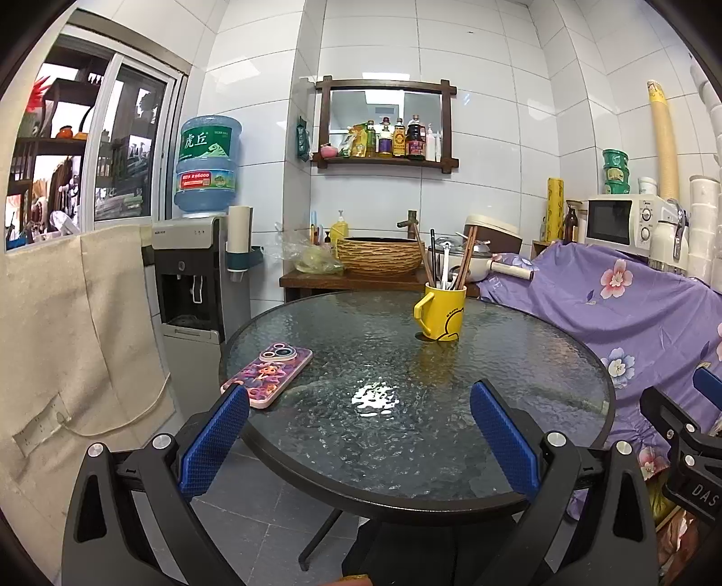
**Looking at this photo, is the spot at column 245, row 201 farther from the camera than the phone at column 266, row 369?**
yep

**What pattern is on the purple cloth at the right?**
Large flowers

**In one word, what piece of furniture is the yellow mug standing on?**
Table

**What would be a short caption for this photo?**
Round table in a tiled room

